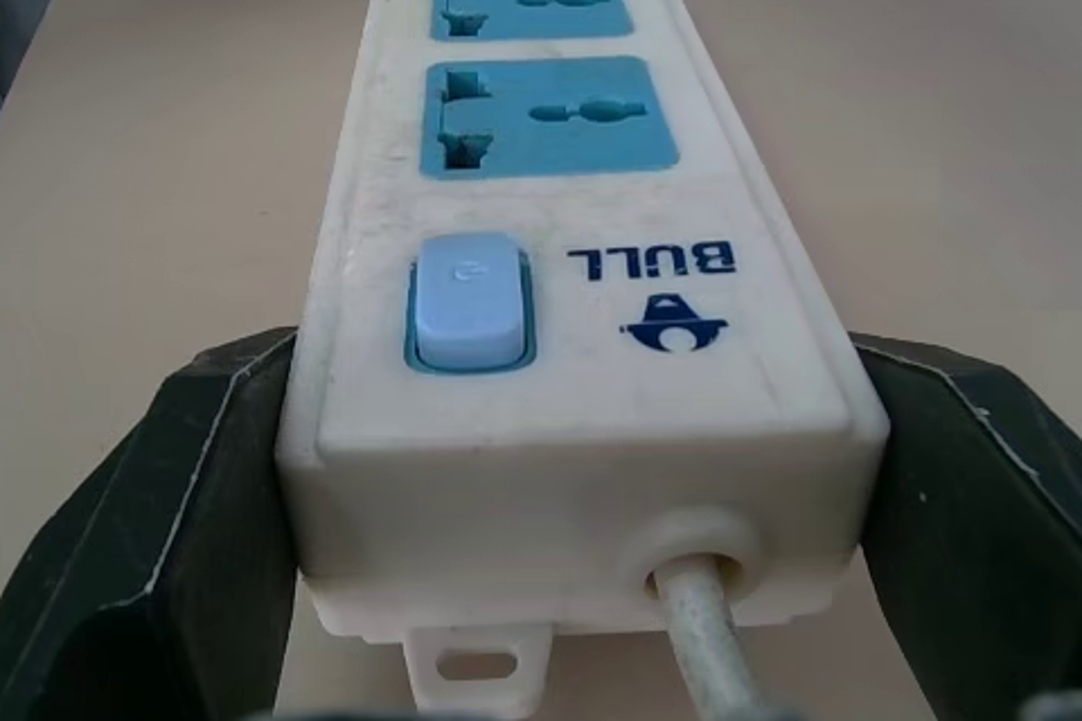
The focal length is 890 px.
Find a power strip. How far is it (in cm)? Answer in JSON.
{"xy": [580, 375], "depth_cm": 8.2}
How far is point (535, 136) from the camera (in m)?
0.116
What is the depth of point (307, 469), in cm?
7.7
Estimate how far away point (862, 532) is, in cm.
8.5
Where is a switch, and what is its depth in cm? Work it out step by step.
Pixel: (469, 309)
Endpoints: (413, 301), (524, 301)
Apparent size = 524 - 413 = 111 px
True size ≈ 1.1 cm
Distance from the camera = focal length * true size / apparent size = 890 * 1.1 / 111 = 8.8 cm
